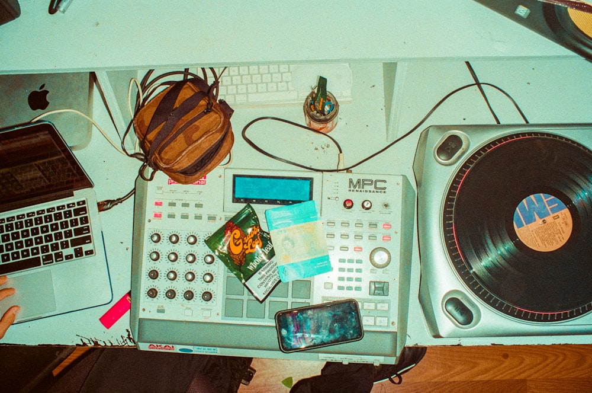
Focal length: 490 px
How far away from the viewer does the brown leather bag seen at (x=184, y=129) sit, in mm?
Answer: around 743 millimetres
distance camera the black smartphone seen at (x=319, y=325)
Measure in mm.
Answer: around 774 millimetres
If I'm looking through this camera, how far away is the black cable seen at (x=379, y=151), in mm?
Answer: around 892 millimetres
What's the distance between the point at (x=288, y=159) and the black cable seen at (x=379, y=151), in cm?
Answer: around 16.8 centimetres
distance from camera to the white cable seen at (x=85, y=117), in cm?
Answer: around 86.3 centimetres
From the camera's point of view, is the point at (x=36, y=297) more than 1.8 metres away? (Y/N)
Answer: N
